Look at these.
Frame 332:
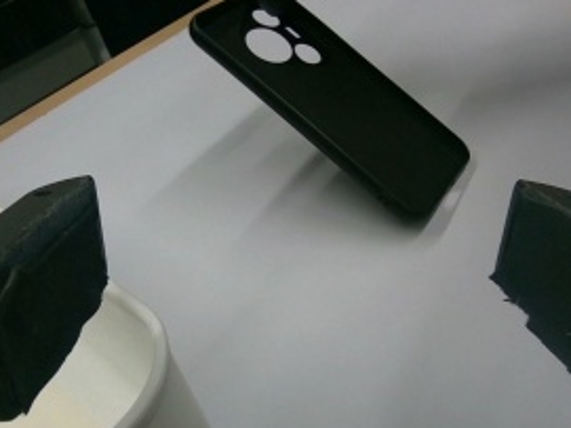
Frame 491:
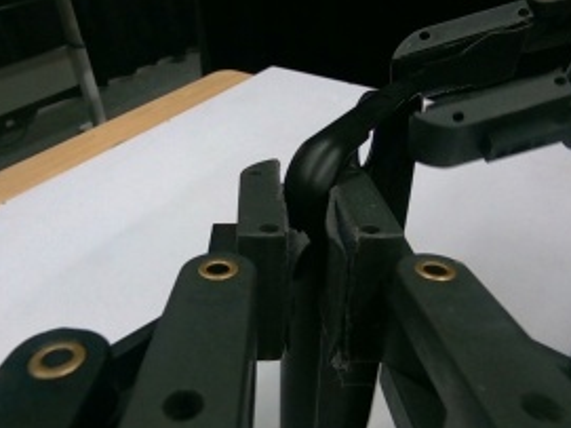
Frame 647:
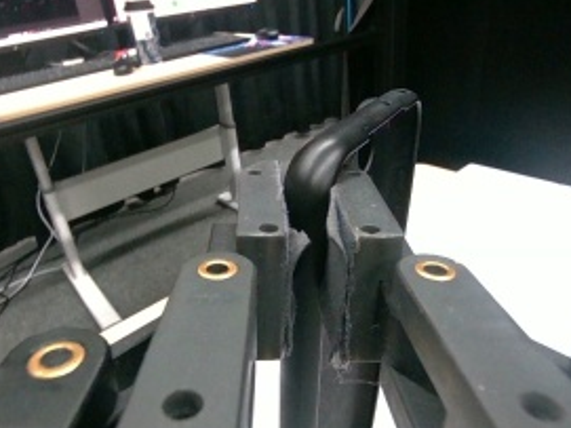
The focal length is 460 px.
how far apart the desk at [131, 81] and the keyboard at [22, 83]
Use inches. 14.1
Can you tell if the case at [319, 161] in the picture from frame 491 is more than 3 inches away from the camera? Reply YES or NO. YES
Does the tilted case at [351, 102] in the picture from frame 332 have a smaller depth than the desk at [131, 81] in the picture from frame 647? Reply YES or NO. YES
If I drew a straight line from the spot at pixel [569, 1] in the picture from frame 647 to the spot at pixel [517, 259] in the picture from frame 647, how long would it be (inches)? 36.4
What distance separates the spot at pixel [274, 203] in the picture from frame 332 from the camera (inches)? 11.3
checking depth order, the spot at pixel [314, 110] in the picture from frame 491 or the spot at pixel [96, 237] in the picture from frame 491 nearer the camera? spot at pixel [96, 237] in the picture from frame 491
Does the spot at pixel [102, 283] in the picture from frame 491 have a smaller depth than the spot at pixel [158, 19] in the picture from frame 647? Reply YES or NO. YES
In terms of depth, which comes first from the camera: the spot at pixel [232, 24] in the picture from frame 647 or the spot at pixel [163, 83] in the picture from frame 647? spot at pixel [163, 83] in the picture from frame 647
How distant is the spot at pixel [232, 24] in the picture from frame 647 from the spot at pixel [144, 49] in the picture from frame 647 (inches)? 40.3
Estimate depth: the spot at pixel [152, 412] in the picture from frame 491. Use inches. 2.0
